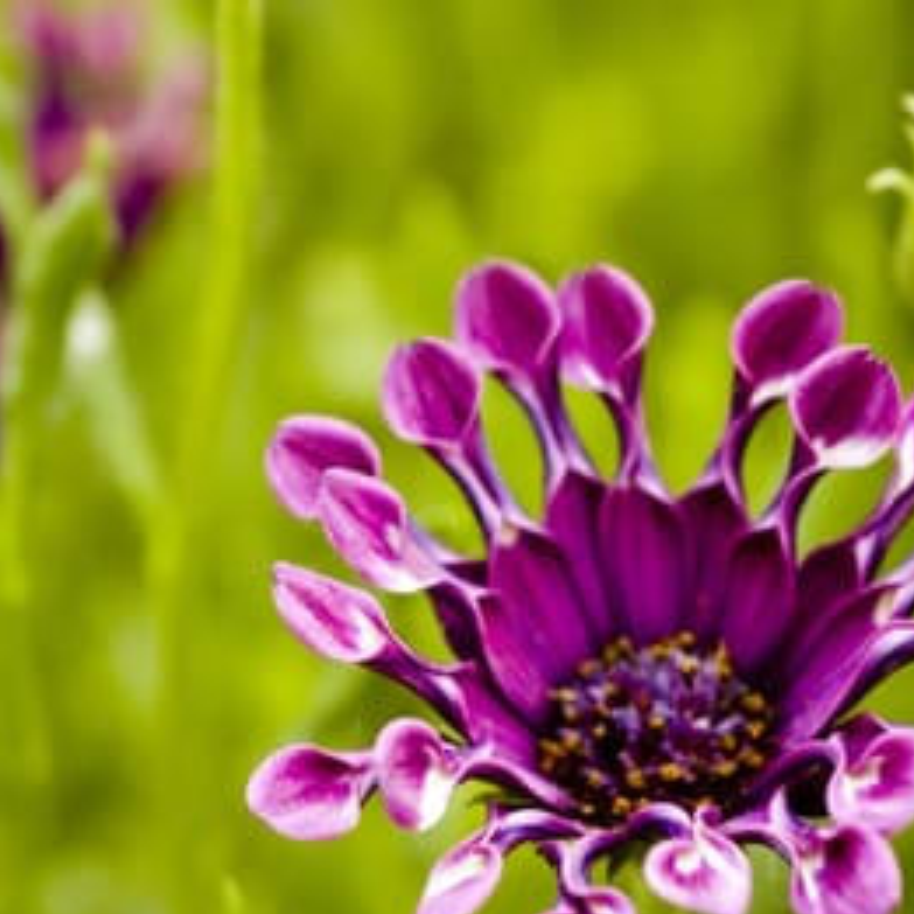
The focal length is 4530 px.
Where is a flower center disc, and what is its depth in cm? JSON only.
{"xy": [653, 730], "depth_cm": 29.6}
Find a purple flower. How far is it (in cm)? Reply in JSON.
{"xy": [663, 621], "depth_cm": 30.5}
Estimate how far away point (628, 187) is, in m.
0.433
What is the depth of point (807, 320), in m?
0.284
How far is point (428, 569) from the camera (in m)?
0.286
